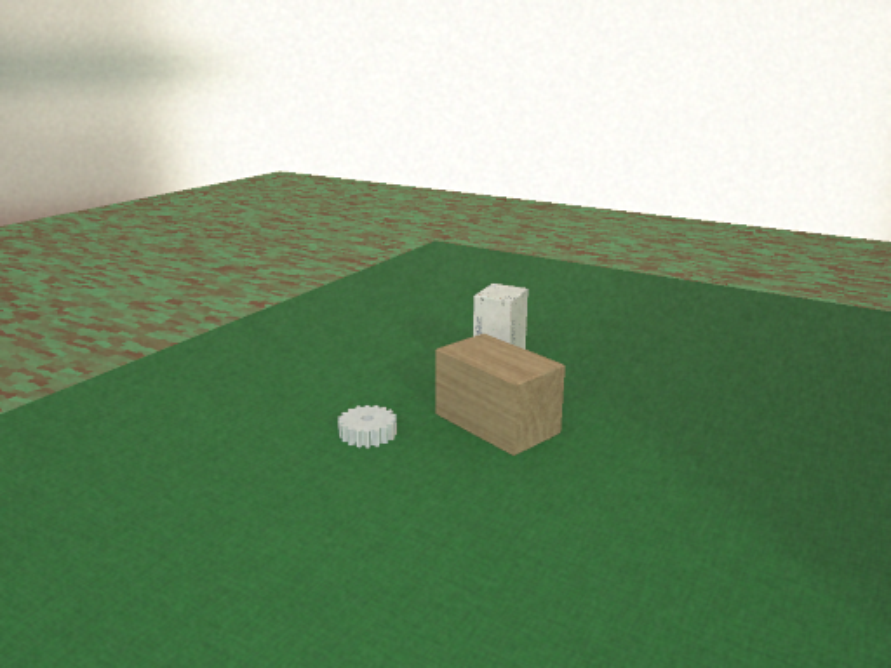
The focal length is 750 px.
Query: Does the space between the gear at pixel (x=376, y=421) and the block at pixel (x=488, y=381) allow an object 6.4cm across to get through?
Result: nope
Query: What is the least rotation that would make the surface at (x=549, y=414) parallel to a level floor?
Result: 90°
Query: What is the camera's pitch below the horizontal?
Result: 21°
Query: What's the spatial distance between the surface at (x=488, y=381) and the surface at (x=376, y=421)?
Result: 8.6cm
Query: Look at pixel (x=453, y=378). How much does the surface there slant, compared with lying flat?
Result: 90°
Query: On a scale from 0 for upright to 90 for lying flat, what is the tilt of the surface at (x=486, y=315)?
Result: 0°
